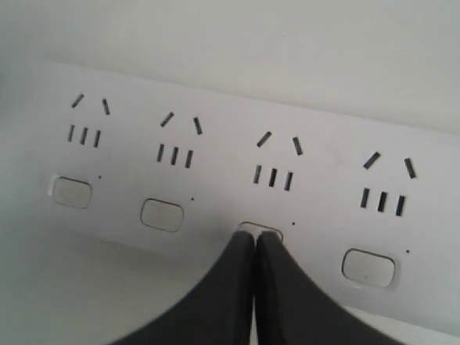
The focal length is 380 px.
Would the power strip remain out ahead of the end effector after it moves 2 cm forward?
Yes.

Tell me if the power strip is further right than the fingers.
Yes.

